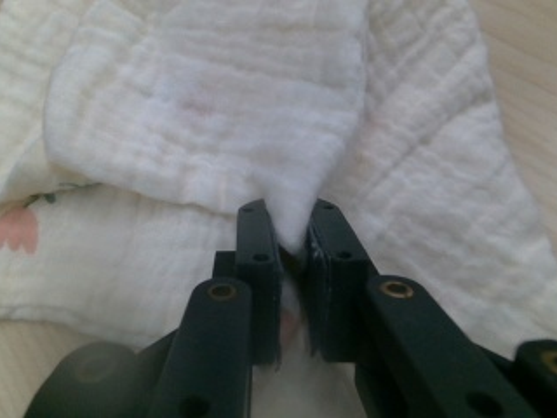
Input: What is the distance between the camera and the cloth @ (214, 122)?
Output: ~0.114 metres
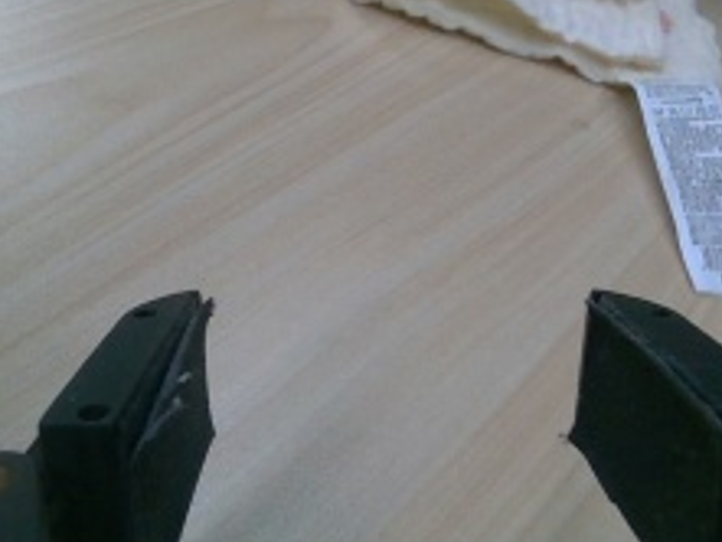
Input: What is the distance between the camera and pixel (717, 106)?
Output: ~0.246 metres
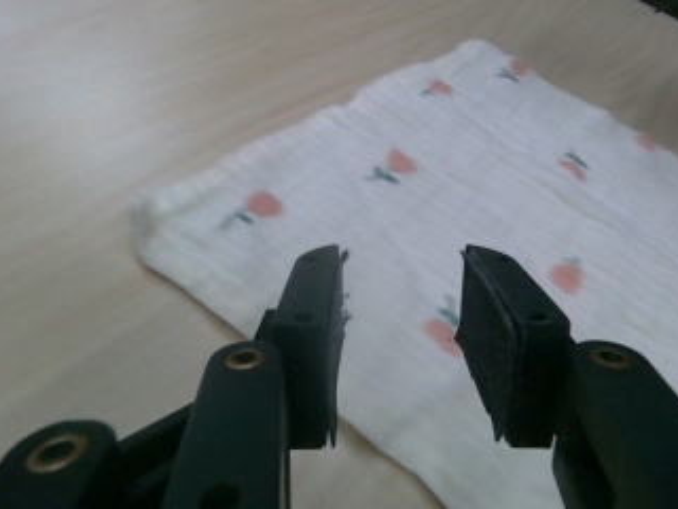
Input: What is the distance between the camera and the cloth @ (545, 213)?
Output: ~0.231 metres
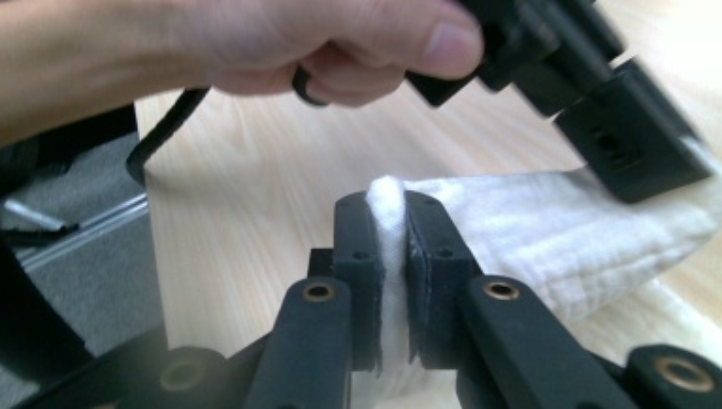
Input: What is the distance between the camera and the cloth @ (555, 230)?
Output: ~0.125 metres
